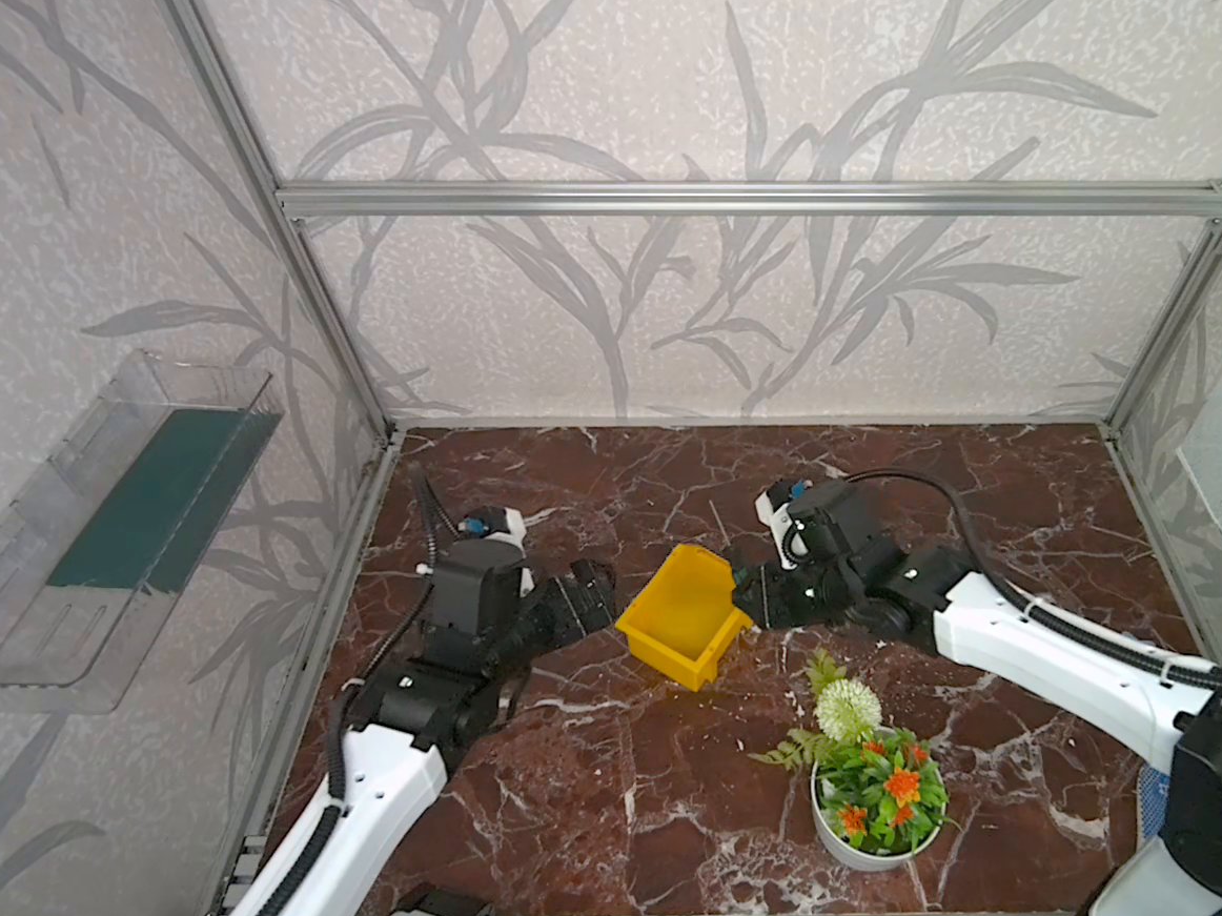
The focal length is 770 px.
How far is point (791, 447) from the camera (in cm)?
121.5
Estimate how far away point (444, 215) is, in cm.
100.5
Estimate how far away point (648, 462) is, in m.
1.192
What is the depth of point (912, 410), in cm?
127.6
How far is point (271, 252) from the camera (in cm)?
98.6
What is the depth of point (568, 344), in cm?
116.4
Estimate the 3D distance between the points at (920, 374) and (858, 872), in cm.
73.1
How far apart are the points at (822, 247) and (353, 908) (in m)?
0.900
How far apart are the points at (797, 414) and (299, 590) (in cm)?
77.6
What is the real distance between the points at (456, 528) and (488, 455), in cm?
53.4
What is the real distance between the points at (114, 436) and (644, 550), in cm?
60.4
